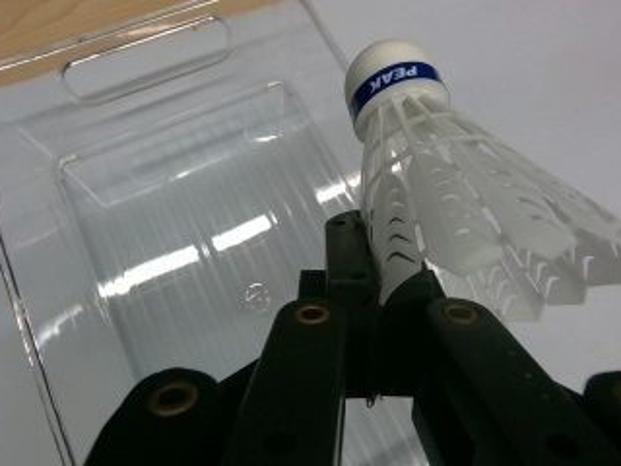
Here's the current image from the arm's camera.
pixel (447, 383) compared to the tray at (30, 321), nearer:
pixel (447, 383)
depth to pixel (241, 305):
0.234 m
pixel (169, 321) vs pixel (321, 43) nearer:
pixel (169, 321)
pixel (573, 123) observed depth:
0.282 m
measured depth of pixel (30, 321):
0.225 m
